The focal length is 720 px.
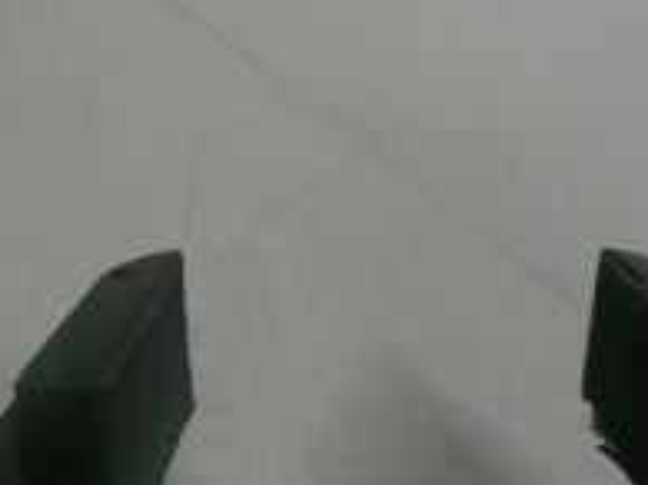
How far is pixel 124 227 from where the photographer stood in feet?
0.528

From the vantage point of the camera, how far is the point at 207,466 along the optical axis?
13.2 cm

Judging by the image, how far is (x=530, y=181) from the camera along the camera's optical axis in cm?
16.9

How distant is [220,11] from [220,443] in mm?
122

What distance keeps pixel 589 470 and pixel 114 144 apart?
126mm

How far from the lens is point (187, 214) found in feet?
0.535

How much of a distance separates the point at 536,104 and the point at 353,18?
0.182ft

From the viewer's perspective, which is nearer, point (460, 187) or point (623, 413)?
point (623, 413)

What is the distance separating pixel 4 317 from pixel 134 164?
0.046m

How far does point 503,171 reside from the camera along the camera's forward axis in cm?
17.1

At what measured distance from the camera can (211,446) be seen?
0.134 metres

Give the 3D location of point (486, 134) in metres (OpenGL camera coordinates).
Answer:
(0.040, 0.026, -0.178)

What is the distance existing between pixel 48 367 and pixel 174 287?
0.079 ft

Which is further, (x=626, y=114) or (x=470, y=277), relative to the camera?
(x=626, y=114)

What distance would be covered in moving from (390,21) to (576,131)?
0.059m

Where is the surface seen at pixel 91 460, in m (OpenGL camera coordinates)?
(-0.022, -0.021, -0.069)

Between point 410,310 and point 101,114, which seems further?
point 101,114

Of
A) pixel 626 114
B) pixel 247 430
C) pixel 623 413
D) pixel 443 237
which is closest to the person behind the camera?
pixel 623 413

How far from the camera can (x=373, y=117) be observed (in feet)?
0.590

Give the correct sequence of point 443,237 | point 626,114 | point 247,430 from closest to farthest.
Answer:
1. point 247,430
2. point 443,237
3. point 626,114

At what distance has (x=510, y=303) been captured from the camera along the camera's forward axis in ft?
0.497

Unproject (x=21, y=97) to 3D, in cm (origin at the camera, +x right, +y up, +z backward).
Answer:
(-7.6, 3.6, -18.2)

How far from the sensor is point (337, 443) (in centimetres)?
13.5
